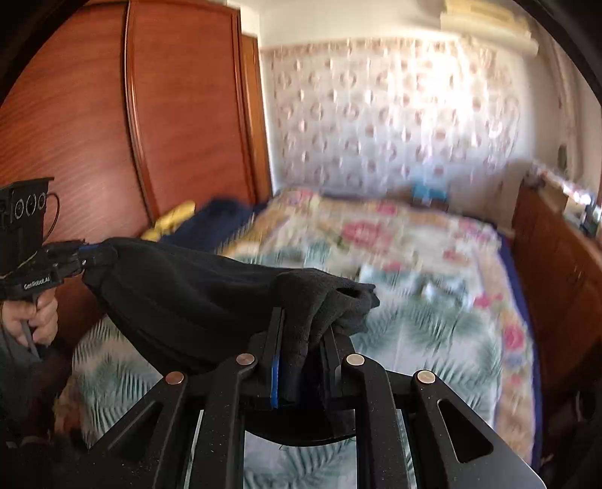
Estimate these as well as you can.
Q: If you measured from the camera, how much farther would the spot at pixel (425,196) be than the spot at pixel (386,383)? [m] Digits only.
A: 1.58
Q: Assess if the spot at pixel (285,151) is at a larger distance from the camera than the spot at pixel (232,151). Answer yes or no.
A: yes
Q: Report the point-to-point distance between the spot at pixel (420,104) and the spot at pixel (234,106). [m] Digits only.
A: 1.32
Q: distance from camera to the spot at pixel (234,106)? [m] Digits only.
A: 1.19
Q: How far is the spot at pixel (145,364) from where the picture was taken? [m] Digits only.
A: 0.29
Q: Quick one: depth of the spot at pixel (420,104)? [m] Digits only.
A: 1.34
